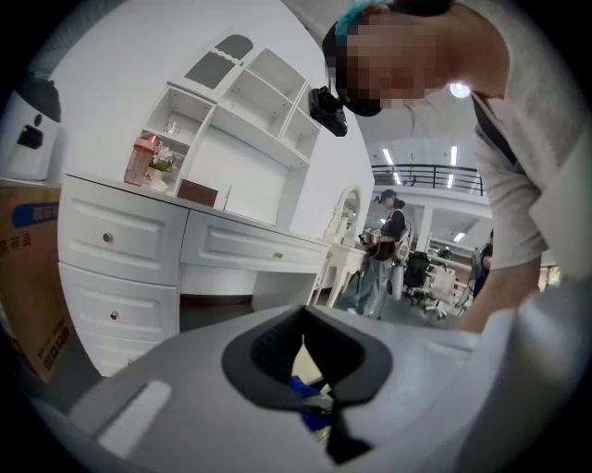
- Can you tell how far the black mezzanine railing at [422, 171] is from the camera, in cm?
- 323.2 cm
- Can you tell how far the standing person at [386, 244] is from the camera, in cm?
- 136.6 cm
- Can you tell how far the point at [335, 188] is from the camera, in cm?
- 154.4 cm
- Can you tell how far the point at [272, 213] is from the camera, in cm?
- 108.5 cm
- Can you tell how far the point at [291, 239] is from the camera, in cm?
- 53.2 cm
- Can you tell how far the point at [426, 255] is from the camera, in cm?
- 254.4 cm
